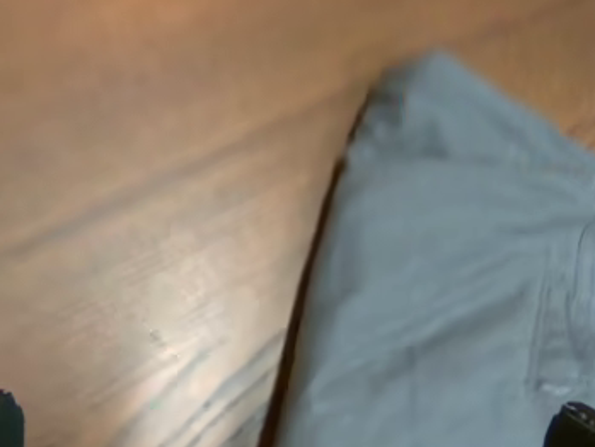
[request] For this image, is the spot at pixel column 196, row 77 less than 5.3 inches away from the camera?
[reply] Nope.
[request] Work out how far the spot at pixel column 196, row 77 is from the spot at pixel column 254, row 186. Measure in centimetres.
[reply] 7.3 centimetres.
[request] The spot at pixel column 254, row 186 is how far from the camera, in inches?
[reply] 12.1 inches.
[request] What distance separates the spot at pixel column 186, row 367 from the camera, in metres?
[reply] 0.266 metres.
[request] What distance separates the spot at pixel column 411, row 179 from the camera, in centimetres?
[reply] 30.8 centimetres.
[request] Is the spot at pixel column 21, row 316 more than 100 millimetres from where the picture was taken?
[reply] Yep.
